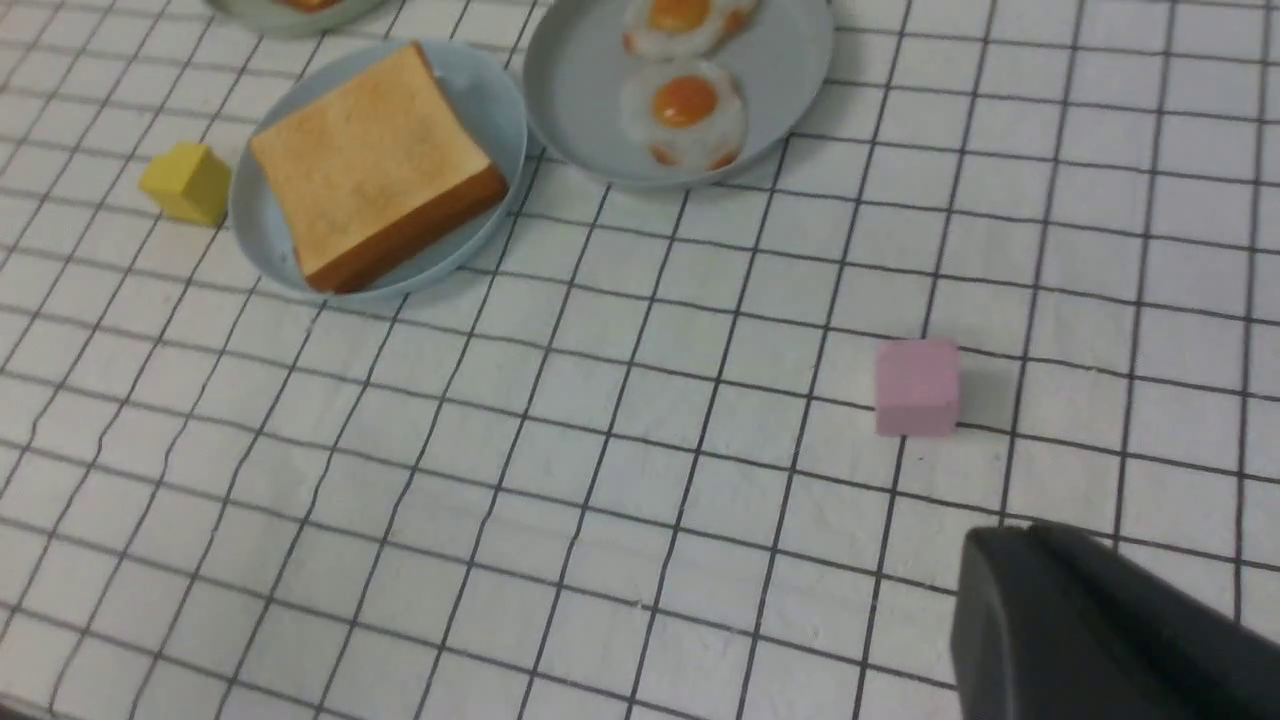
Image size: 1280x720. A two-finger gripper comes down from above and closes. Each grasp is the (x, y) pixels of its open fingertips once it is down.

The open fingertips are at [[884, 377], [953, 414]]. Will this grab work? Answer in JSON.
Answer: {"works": false, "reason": "too_narrow"}

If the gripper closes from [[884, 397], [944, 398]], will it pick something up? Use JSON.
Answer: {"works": false, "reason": "too_narrow"}

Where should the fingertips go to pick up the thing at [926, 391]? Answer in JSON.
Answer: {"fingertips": [[852, 396], [978, 399]]}

